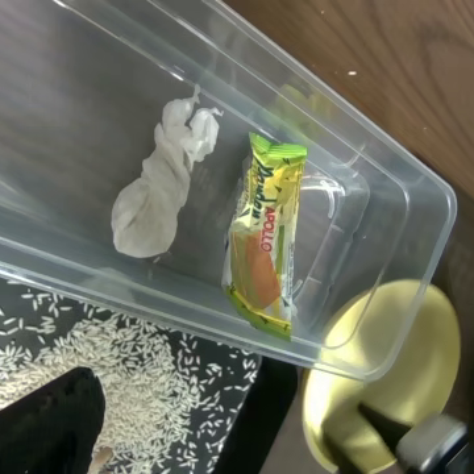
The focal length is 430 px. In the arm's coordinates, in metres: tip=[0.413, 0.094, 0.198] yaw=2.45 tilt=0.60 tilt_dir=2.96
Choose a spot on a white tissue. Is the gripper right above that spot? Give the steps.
White tissue: pixel (152, 198)
Spot straight below the gripper: (123, 250)
Error right in the image: about 0.018 m
Error up in the image: about 0.029 m
Image right, in the arm's axes = (cos(yaw), sin(yaw)) = (cos(2.45), sin(2.45)) = (-0.770, 0.638)
Image up, in the arm's axes = (-sin(yaw), cos(yaw)) = (-0.638, -0.770)
Move = error right * image right + error up * image up = 0.018 * (-0.770, 0.638) + 0.029 * (-0.638, -0.770) = (-0.032, -0.011) m
Target = tip + move = (0.413, 0.094) + (-0.032, -0.011) = (0.381, 0.083) m
Length of the move = sqrt((-0.032)^2 + (-0.011)^2) = 0.034 m
Lined up (within 0.02 m)? 0.034 >= 0.02, so no
